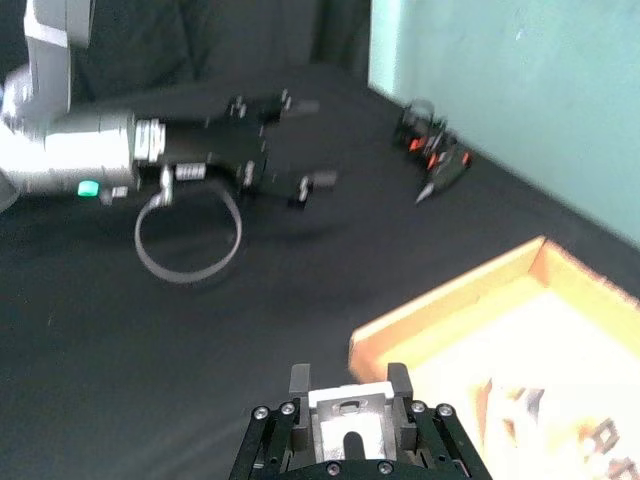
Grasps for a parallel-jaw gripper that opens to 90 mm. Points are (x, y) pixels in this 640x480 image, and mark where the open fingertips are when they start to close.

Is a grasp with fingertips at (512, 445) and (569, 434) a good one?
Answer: No

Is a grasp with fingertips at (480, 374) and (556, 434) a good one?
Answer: Yes

